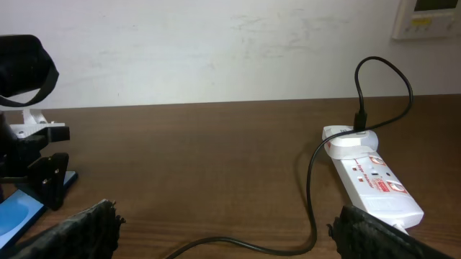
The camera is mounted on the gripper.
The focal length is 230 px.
(1) Seen from the camera, does reaching the strip near x=374, y=182 from its left put the hand between the phone near x=17, y=214 and the strip near x=374, y=182?
A. no
B. yes
Solution: B
(2) Which direction should the phone near x=17, y=214 be nudged, left or right, to bring it sideways toward the strip near x=374, y=182 in the picture?
A. left
B. right
Solution: B
